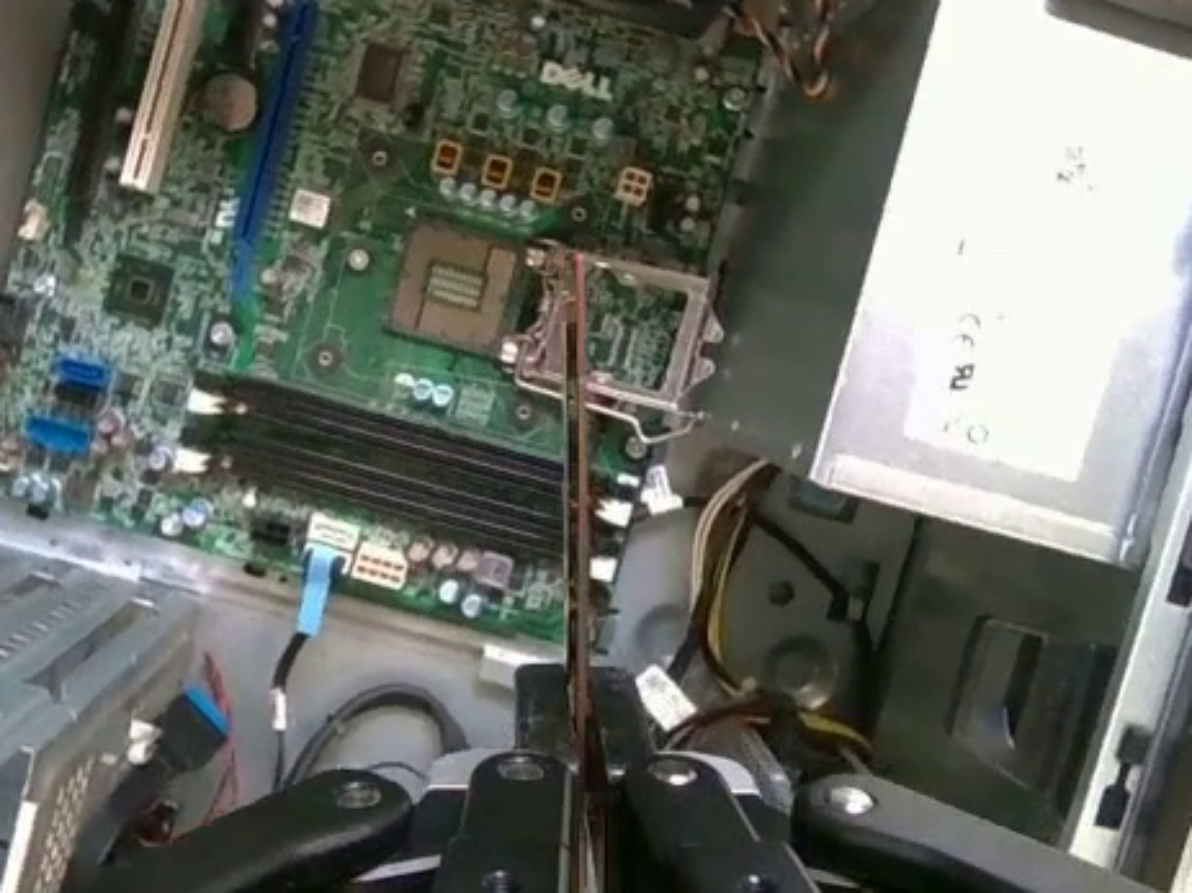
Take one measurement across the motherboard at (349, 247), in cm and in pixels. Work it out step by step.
Actual span ≈ 24.8 cm
Opposite edges: (43, 155), (708, 356)
Apparent span = √((708 − 43)² + (356 − 155)²) = 695 px
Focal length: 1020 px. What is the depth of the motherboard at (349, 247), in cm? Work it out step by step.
Depth = focal length × actual span / apparent span = 1020 × 24.8 / 695 = 36.4 cm
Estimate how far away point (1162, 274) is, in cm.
23.3
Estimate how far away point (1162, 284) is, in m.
0.23
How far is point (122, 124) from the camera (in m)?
0.36
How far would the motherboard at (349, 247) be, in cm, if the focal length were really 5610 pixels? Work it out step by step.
Depth = focal length × actual span / apparent span = 5610 × 24.8 / 695 = 200.2 cm
